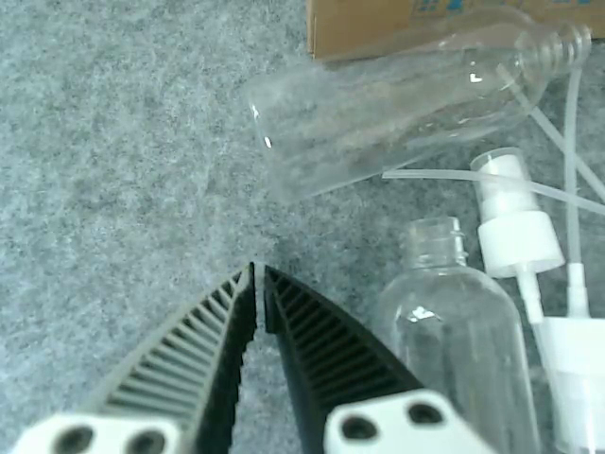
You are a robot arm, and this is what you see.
Q: Camera distance of pixel (278, 232) in cm? Leave out the unit.
A: 18.0
Q: Figure out whether pixel (566, 331) or pixel (105, 44) is nearer the camera.
A: pixel (566, 331)
Q: Tell me the distance from the viewpoint to pixel (533, 65). Answer in cm. Leave out the unit.
A: 16.0
Q: depth from camera for pixel (334, 316)
Answer in cm. Leave out the unit.
A: 11.1
